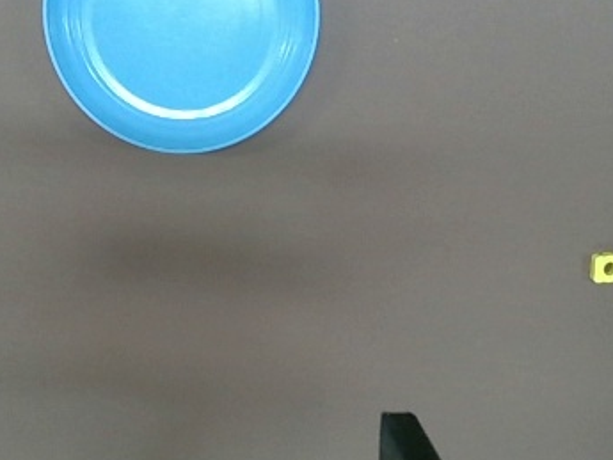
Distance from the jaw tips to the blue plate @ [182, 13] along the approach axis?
361 mm

